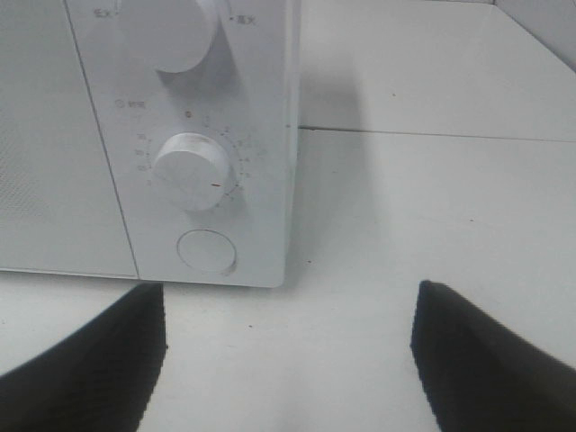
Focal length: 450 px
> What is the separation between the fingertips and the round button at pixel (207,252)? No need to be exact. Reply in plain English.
Straight-line range from the fingertips to the round button at pixel (207,252): 16 cm.
